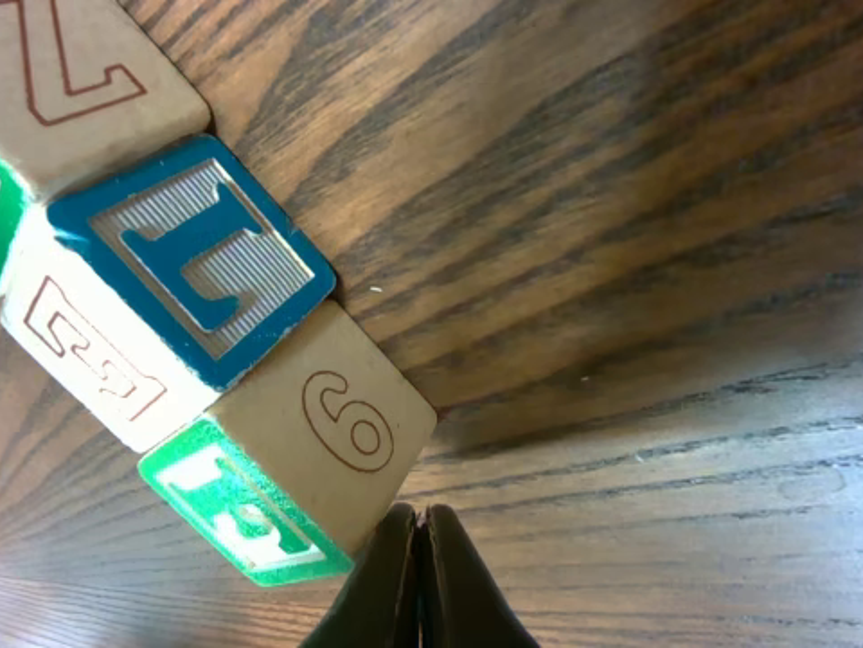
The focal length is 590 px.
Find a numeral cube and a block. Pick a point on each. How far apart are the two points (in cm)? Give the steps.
Numeral cube: at (173, 276), depth ≈ 7.4 cm
Block: at (281, 476), depth ≈ 7.8 cm
Offset across the image ≈ 2.9 cm
Depth offset = 7.8 - 7.4 = 0.4 cm
Total distance = √(offset across the image² + depth offset²) = √(2.9² + 0.4²) = 2.9 cm
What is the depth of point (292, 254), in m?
0.09
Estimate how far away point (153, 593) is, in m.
0.23
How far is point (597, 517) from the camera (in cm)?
9.9
